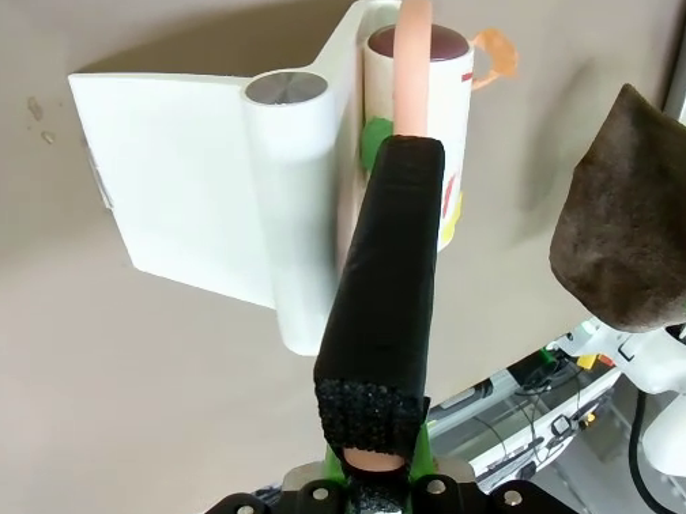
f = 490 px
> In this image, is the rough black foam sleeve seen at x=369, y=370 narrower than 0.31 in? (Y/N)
N
